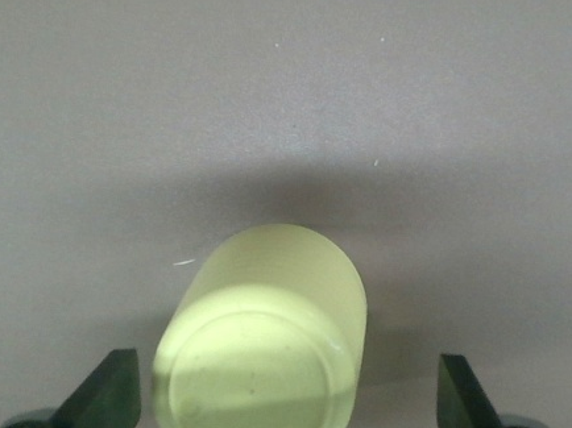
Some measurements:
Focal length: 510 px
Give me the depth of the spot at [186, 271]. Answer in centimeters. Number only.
22.5

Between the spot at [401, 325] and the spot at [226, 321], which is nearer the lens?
spot at [226, 321]

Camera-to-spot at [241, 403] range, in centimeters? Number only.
14.5

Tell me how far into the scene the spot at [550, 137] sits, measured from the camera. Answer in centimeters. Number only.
20.9

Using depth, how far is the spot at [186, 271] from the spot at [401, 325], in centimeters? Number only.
9.5

